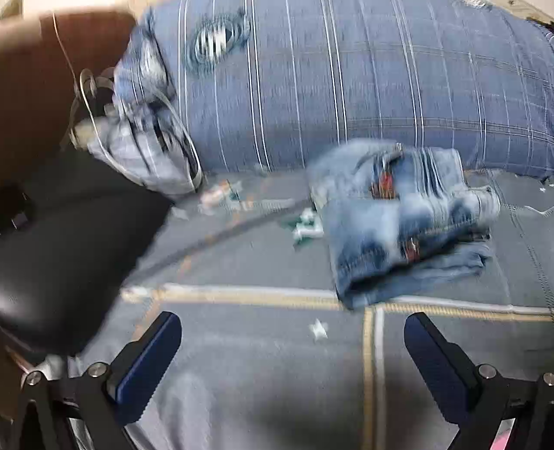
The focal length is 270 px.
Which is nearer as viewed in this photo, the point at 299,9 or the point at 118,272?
the point at 118,272

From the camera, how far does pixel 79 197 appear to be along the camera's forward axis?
310 millimetres

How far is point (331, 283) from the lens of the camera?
256 millimetres

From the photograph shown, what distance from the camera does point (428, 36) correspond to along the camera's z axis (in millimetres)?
370

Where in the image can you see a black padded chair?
(48, 249)

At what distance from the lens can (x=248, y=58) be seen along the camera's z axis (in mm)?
442

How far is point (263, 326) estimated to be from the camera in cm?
23.0

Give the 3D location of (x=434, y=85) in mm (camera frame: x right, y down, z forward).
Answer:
(299, -276, 400)

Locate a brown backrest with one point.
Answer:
[14,94]

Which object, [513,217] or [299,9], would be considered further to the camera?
[299,9]

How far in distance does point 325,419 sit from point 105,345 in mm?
233

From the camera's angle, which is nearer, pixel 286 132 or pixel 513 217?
pixel 513 217

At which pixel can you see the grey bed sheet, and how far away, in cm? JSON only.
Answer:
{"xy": [273, 366], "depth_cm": 19.7}

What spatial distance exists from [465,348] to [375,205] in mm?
155

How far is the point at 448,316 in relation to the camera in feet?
0.658

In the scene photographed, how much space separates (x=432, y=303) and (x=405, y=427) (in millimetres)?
121

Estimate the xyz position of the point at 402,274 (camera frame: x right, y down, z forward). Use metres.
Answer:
(0.116, 0.045, 0.226)

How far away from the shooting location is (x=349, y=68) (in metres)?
0.421

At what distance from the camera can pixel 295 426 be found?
0.156m

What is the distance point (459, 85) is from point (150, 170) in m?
0.604
